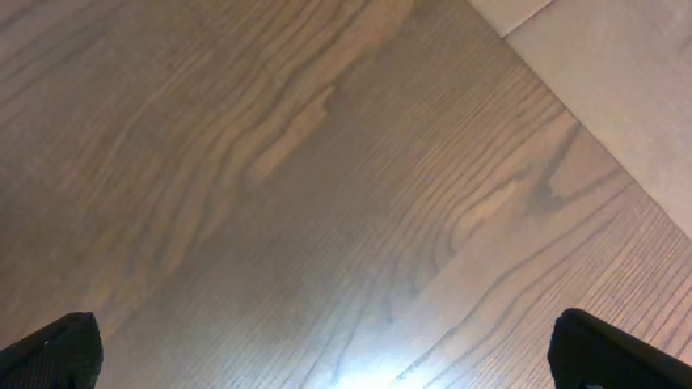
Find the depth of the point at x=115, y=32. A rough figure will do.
Roughly 37cm.
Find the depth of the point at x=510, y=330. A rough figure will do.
Roughly 43cm.
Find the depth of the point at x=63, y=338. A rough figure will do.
Roughly 8cm.
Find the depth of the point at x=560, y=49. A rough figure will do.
Roughly 44cm.
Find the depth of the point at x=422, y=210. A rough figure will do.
Roughly 41cm.
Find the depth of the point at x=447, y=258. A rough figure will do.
Roughly 42cm.
